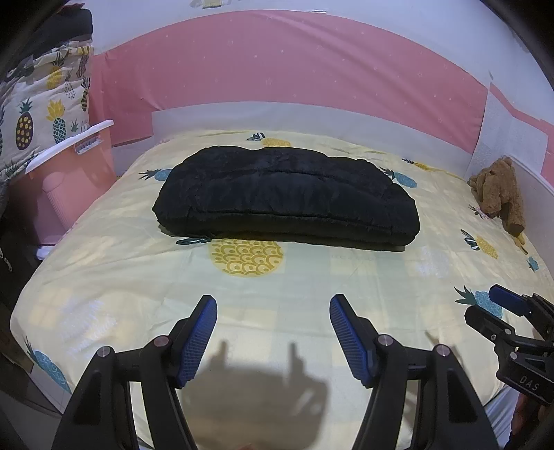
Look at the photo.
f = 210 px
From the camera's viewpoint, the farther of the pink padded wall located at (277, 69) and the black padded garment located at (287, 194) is the pink padded wall.
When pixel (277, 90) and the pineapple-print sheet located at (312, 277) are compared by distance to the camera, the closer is the pineapple-print sheet located at (312, 277).
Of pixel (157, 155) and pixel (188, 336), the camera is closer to pixel (188, 336).
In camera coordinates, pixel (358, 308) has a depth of 267 mm.
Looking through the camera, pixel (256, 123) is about 802 mm away.
